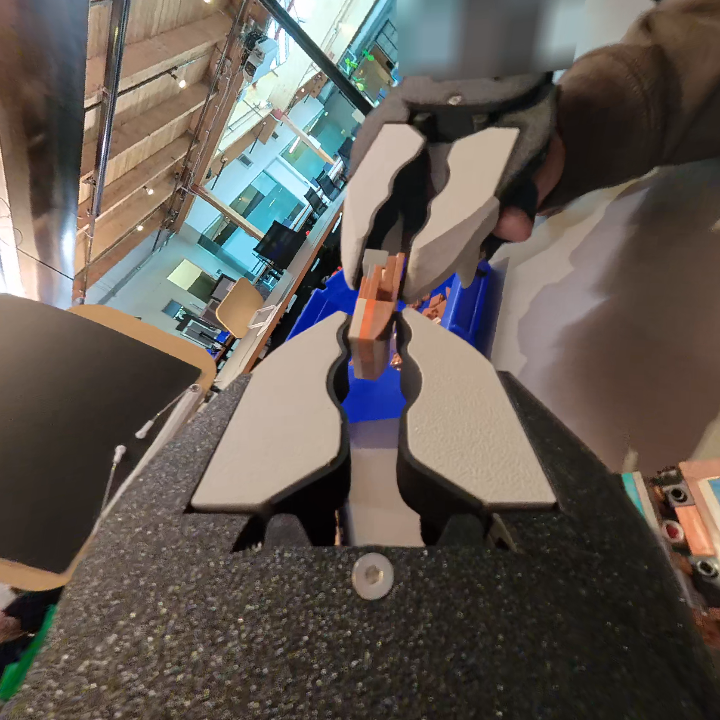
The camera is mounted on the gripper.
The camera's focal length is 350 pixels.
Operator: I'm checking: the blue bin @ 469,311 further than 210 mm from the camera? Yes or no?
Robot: yes
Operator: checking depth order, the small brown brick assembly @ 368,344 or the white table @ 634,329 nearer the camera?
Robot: the small brown brick assembly
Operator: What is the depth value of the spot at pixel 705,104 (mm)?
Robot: approx. 182 mm
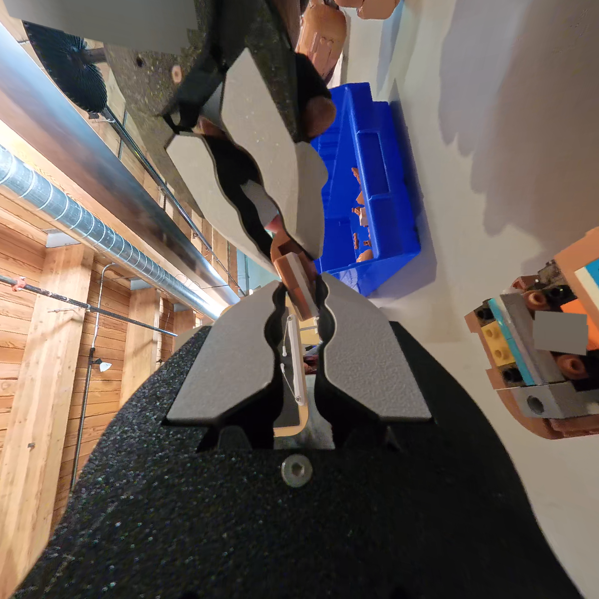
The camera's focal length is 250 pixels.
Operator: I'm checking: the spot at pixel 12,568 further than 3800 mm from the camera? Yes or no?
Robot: no
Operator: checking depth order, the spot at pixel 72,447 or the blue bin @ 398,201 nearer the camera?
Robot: the blue bin @ 398,201
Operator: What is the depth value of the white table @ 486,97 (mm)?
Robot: approx. 156 mm
